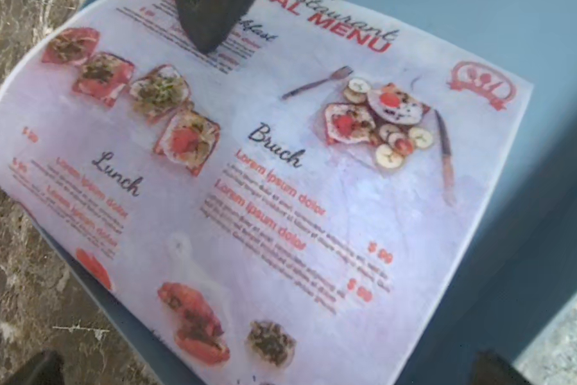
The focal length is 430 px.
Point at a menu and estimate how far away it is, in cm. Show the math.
Pixel: (261, 183)
Edge pixels: (18, 64), (442, 293)
Size in pixels = √((442 - 18)² + (293 - 64)²) = 482 px
Physical size ≈ 13.7 cm
Distance = focal length × physical size / size in pixels = 430 × 13.7 / 482 = 12.2 cm
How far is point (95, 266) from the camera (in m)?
0.129
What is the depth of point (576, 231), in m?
0.127
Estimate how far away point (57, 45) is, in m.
0.141
